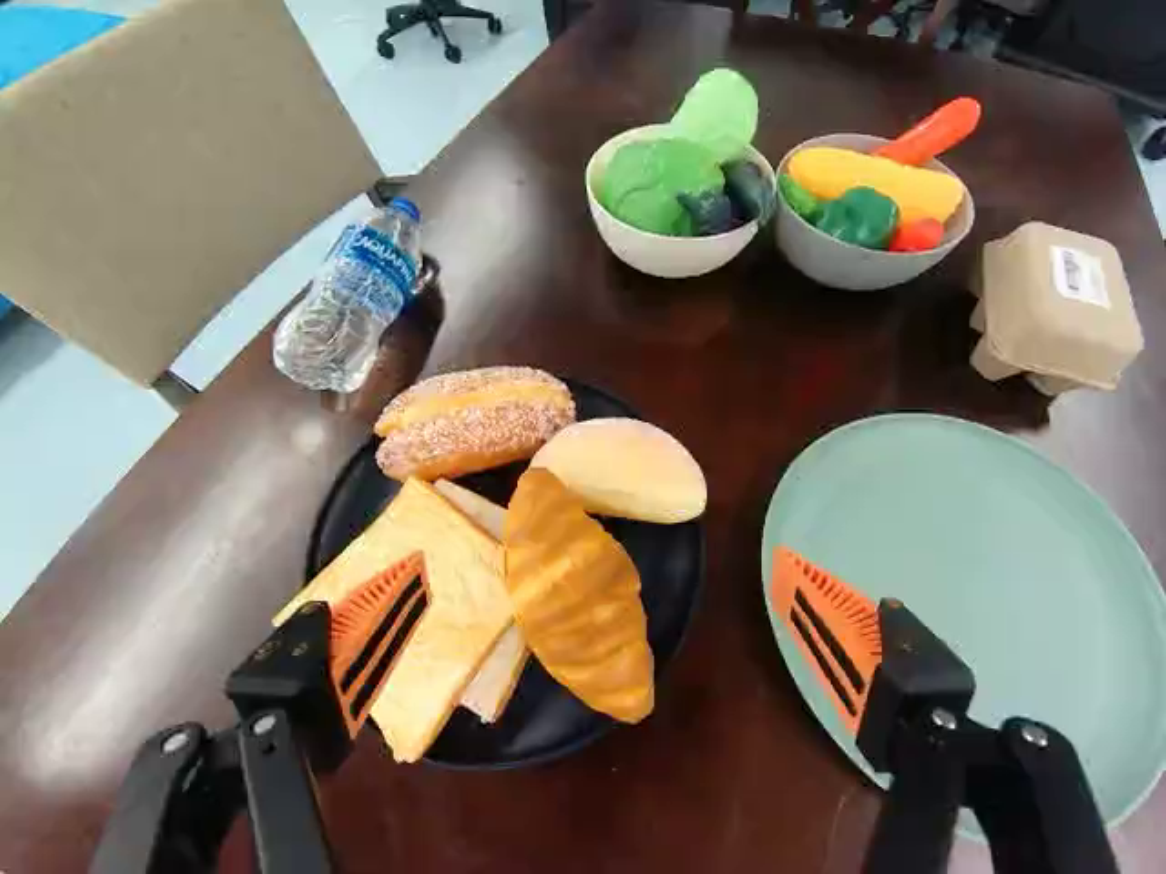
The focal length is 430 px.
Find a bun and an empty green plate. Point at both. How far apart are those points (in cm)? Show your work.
Bun: pixel (631, 468), depth ≈ 26.4 cm
Empty green plate: pixel (995, 563), depth ≈ 28.4 cm
Offset across the image ≈ 25.2 cm
Depth offset = 28.4 − 26.4 = 2.0 cm
Distance = √(offset across the image² + depth offset²) = √(25.2² + 2.0²) = 25.3 cm
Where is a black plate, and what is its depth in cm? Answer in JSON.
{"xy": [671, 559], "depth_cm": 28.5}
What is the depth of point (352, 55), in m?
2.061
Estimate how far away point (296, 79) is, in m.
0.535
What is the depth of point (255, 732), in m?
0.098
